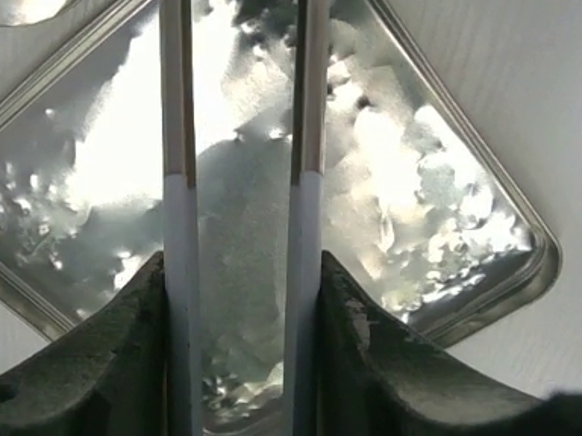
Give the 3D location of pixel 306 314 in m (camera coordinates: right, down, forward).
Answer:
(0.003, 0.018, 0.125)

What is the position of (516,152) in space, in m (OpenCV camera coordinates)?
(0.081, -0.024, 0.242)

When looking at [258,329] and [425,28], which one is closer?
[425,28]

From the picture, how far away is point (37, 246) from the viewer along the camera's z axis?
25.3 cm

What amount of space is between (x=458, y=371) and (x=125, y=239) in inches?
7.39

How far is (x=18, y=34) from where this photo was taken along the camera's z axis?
211 millimetres

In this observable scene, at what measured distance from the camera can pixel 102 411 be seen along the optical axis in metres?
0.075

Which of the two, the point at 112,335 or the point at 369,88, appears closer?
the point at 112,335

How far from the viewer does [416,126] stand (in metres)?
0.233

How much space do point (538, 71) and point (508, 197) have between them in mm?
49

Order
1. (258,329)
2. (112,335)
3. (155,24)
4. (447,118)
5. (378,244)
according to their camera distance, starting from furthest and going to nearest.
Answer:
(258,329)
(378,244)
(447,118)
(155,24)
(112,335)

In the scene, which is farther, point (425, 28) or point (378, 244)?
point (378, 244)

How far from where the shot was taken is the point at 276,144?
9.22 inches

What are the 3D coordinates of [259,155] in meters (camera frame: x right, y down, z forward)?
(-0.012, -0.023, 0.236)

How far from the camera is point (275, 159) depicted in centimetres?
23.8

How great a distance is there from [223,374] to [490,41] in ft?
0.572

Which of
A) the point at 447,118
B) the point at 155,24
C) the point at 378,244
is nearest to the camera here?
the point at 155,24

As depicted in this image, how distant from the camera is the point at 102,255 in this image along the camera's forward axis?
25.6 centimetres

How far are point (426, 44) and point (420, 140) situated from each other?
3.4 centimetres

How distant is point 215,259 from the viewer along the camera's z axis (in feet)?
0.849

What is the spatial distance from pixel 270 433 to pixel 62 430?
260mm

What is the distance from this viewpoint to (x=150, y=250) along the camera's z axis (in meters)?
0.255

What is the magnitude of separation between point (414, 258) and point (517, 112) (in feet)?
0.222
